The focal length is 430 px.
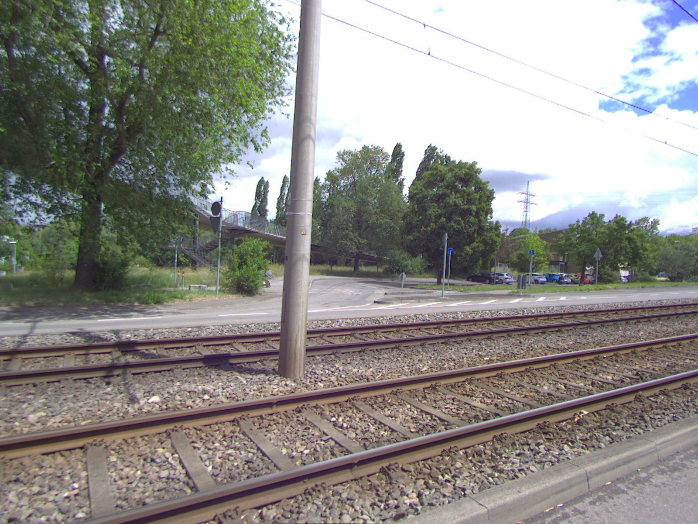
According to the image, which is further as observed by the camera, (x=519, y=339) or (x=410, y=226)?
(x=410, y=226)

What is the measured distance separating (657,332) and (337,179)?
42.6 metres

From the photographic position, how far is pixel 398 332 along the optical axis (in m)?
8.17

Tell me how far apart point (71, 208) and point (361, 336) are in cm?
1014

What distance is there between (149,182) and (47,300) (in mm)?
4696

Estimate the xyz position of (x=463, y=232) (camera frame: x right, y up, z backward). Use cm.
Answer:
(1022, 249, -3863)

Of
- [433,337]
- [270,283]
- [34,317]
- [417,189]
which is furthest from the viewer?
[417,189]

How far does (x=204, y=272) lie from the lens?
2724 cm

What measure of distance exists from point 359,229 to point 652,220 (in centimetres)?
6478

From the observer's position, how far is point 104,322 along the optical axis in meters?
9.13

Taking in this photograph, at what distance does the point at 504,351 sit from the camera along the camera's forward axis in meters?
7.48

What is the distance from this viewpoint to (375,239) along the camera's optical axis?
51.2 m

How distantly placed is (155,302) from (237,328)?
732 centimetres

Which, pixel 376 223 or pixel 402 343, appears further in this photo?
pixel 376 223

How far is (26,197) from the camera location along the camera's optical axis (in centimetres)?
1279

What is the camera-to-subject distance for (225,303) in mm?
15173

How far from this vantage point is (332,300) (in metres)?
17.4

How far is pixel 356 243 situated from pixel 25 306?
36.0 m

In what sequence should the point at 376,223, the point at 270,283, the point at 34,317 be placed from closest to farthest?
the point at 34,317, the point at 270,283, the point at 376,223

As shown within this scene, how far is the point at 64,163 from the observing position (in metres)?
11.8

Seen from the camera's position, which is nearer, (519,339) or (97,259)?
(519,339)

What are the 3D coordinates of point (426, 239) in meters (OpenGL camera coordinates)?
(6.57, 1.86, -36.63)

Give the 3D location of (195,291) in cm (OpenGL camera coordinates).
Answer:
(-617, -112, -1702)
